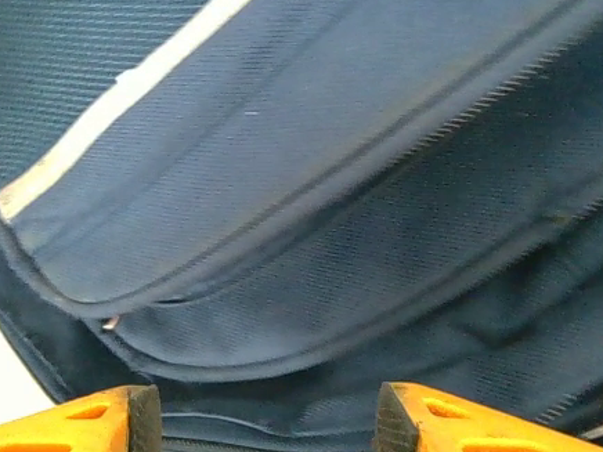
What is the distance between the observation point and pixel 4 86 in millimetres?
148

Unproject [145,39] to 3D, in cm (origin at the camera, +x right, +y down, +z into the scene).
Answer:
(-3.9, -4.6, 13.1)

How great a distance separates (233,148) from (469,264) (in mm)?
59

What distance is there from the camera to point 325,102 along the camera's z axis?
0.353 ft

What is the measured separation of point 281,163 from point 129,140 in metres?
0.042

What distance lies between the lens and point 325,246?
5.40 inches

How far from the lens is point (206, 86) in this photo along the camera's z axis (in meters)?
0.121

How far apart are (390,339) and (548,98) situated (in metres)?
0.066

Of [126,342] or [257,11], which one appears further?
[126,342]

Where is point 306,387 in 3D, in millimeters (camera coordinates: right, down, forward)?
(1, 43, 146)

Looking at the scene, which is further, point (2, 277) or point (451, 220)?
point (2, 277)

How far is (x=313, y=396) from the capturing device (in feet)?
0.476

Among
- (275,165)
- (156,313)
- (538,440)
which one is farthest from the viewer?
(156,313)

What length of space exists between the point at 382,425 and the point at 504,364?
46mm

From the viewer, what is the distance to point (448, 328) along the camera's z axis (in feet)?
0.431

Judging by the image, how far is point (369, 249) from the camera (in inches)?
5.22

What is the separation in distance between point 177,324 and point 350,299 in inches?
2.04

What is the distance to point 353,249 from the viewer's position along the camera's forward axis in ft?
0.440

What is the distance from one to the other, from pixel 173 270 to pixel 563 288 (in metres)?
0.087

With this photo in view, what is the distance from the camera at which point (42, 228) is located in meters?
0.141

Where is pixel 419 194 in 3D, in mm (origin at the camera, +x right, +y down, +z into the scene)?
(28, -8, 129)

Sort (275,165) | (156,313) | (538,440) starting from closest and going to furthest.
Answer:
1. (538,440)
2. (275,165)
3. (156,313)
